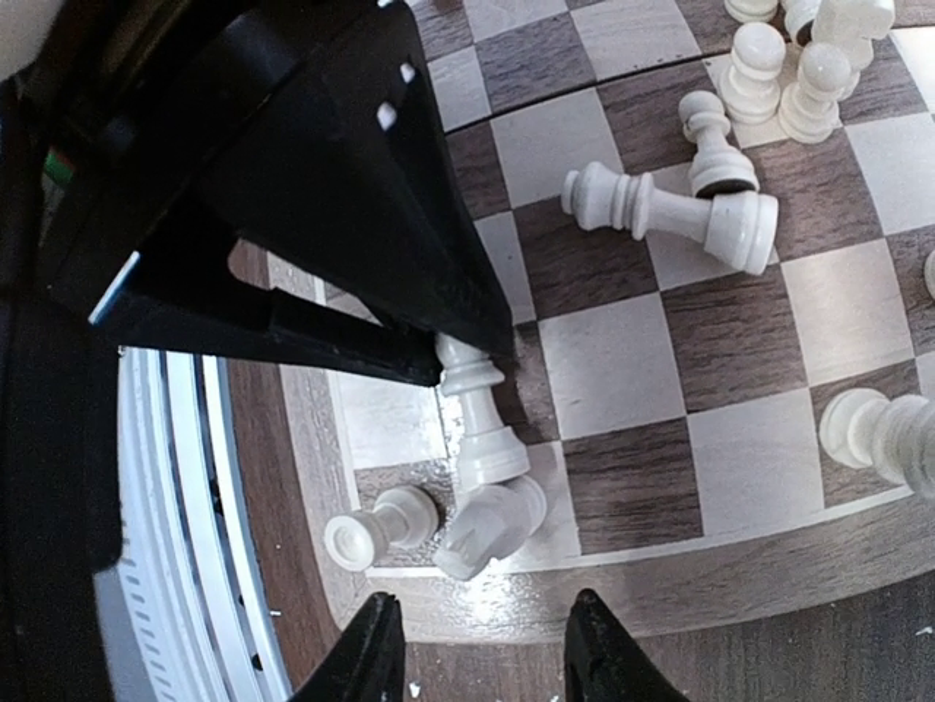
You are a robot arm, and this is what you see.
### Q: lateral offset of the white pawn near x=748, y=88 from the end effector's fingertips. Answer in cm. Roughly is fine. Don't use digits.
six centimetres to the right

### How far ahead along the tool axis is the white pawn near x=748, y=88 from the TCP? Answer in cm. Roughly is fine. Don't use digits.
five centimetres

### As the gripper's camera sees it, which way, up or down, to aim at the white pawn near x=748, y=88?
up

